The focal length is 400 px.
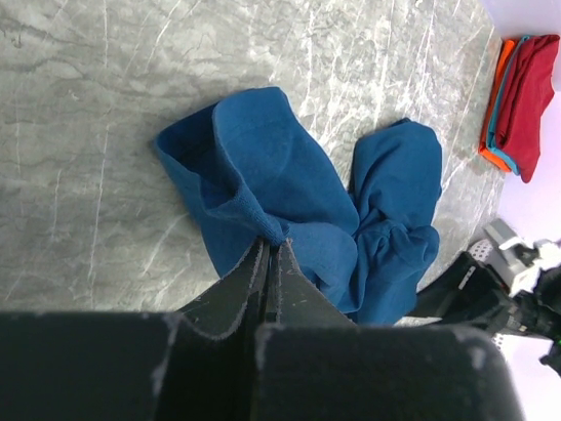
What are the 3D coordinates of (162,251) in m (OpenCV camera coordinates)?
(-0.078, 0.027, 0.270)

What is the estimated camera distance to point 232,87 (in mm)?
281

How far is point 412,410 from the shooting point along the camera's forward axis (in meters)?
0.029

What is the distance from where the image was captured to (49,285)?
0.726 feet

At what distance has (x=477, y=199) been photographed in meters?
0.776

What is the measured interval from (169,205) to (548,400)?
98.2 cm

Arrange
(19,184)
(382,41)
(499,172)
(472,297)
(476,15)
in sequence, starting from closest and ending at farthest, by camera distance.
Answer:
1. (19,184)
2. (382,41)
3. (472,297)
4. (476,15)
5. (499,172)

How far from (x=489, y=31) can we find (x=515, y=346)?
696 mm

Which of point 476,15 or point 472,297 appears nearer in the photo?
point 472,297

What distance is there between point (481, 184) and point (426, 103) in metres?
0.342

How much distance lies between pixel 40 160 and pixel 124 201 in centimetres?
5.1

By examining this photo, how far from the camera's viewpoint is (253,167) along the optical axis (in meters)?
0.293

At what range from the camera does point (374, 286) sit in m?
0.411

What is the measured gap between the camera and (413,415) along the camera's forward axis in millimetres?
29

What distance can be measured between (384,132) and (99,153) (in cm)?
28.5

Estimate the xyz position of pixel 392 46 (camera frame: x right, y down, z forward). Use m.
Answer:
(0.121, -0.177, 0.424)

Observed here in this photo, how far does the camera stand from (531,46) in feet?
2.135

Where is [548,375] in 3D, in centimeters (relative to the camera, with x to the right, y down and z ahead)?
(58.7, 36.2, 86.7)

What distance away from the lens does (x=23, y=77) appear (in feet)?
0.623

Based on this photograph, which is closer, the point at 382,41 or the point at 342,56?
the point at 342,56

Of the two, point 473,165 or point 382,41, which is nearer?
point 382,41

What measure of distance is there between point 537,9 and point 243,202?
650mm

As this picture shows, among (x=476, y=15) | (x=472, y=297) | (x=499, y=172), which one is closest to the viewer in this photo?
(x=472, y=297)
